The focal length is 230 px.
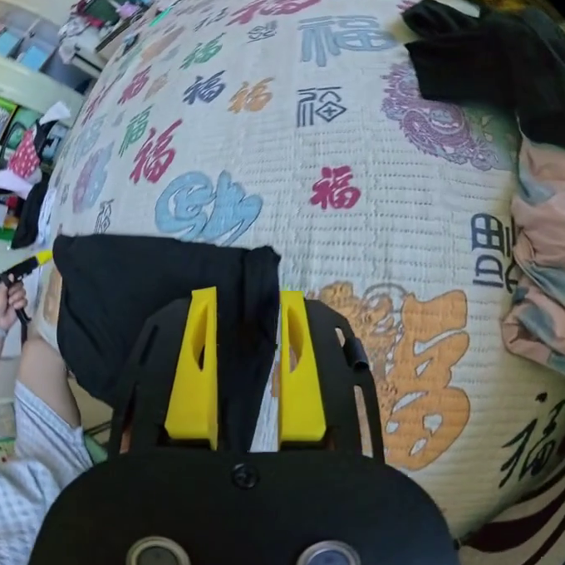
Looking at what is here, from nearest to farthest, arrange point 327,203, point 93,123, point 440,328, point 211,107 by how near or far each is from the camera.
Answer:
point 440,328, point 327,203, point 211,107, point 93,123

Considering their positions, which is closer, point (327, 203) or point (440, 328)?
point (440, 328)

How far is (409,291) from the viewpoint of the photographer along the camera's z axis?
0.196 m

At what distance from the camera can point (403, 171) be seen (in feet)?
0.674

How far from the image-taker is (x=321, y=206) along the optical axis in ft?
0.752

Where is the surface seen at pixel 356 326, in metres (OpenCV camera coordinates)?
(0.069, 0.039, 0.206)

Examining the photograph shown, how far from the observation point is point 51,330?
41.5 centimetres

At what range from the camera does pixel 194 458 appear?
43 millimetres

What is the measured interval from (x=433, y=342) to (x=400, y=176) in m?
0.159

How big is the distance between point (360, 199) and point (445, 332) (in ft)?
0.482

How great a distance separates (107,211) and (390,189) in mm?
470

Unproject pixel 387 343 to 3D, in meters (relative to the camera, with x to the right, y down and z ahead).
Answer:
(0.096, 0.053, 0.197)

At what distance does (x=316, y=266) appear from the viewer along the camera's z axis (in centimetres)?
22.4

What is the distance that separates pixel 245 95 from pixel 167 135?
14.9 centimetres

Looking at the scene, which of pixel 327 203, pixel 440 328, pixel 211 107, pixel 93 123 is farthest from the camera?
pixel 93 123

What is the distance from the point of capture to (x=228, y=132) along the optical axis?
27.8cm

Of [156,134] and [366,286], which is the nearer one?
[366,286]

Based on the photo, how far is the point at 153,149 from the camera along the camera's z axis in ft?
1.075

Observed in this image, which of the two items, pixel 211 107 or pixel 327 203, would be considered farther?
pixel 211 107

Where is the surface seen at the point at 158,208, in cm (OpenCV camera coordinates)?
(-18.1, -11.2, 30.3)

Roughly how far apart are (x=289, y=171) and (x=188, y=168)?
154 mm

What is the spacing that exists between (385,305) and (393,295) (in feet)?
0.039

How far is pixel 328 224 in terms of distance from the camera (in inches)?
8.83
